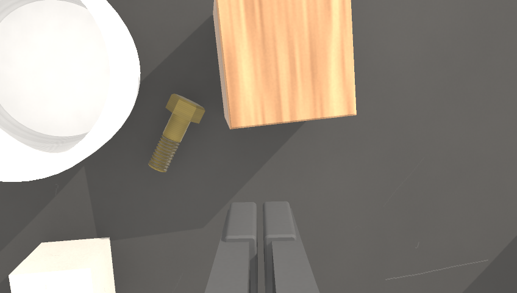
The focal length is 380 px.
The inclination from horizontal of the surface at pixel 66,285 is 0°.
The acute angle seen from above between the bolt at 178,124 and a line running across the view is 63°.
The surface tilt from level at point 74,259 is 90°.
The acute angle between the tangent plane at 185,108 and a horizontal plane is 0°.
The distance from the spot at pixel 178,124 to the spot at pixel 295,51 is 2.2 inches.
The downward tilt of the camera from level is 78°.
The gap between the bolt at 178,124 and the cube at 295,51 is 0.3 inches.
